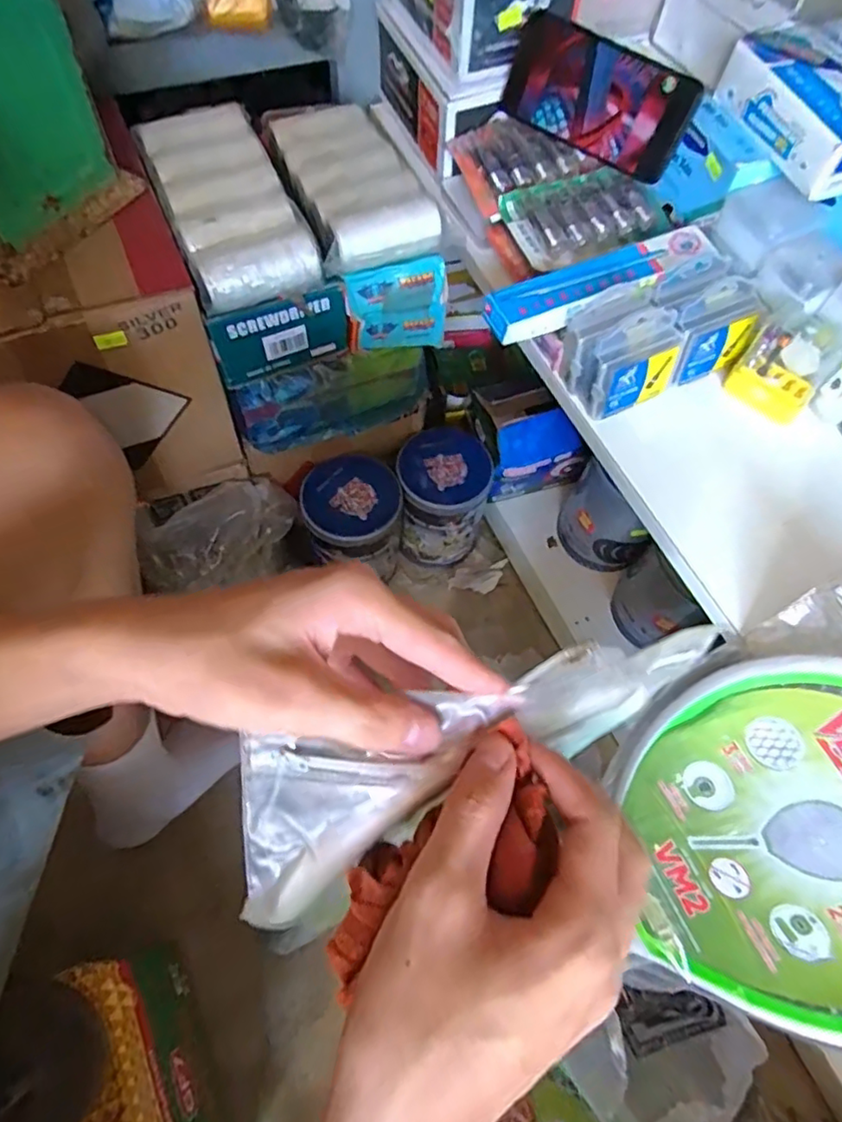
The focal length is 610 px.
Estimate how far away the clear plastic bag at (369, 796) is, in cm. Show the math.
Edge pixels: (239, 917), (712, 630)
Physical span: about 25.6 cm
Span in pixels = sqrt((712 - 239)^2 + (917 - 630)^2) = 553 px
Depth = focal length * physical span / span in pixels = 610 * 25.6 / 553 = 28.2 cm
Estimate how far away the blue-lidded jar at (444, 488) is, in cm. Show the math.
Edge pixels: (444, 426), (444, 567)
Physical span: about 17.8 cm
Span in pixels = 567 - 426 = 141 px
Depth = focal length * physical span / span in pixels = 610 * 17.8 / 141 = 77.0 cm
